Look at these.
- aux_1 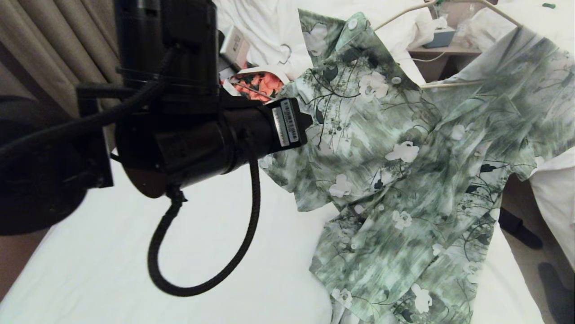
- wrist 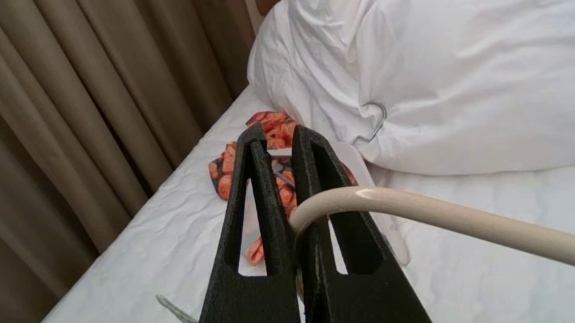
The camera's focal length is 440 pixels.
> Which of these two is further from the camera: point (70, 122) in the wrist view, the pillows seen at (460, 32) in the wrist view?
Of point (70, 122) in the wrist view and the pillows seen at (460, 32) in the wrist view, the one with the larger depth is point (70, 122) in the wrist view.
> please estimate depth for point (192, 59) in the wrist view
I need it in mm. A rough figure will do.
The depth of point (192, 59) in the wrist view is 1630 mm.
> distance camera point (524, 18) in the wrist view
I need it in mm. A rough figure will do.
The estimated depth of point (524, 18) in the wrist view from the camera is 715 mm.
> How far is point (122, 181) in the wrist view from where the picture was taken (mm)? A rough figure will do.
In camera coordinates, point (122, 181) in the wrist view has a depth of 1425 mm.
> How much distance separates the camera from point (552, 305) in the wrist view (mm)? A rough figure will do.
From the lens, point (552, 305) in the wrist view is about 596 mm away.
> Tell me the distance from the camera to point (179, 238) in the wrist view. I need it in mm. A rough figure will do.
The scene depth at point (179, 238) in the wrist view is 879 mm.
